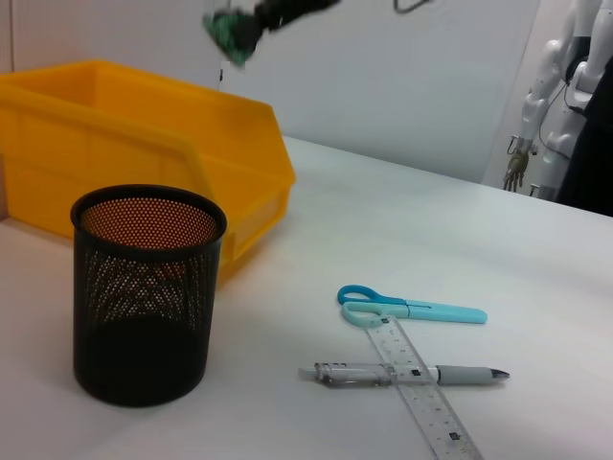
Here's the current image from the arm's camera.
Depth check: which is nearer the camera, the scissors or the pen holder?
the pen holder
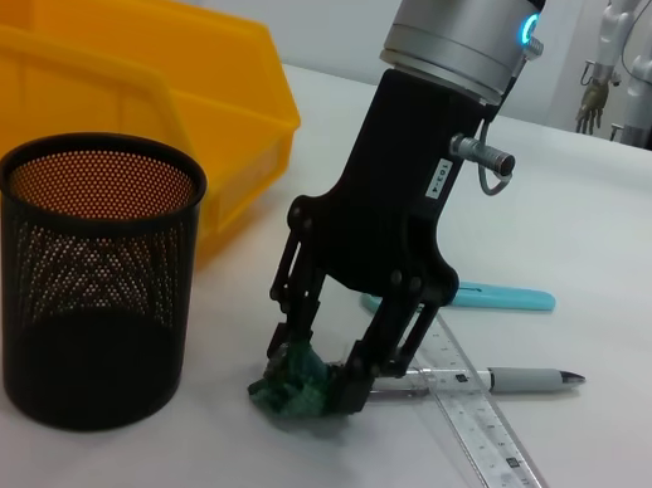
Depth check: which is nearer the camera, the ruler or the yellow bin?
the ruler
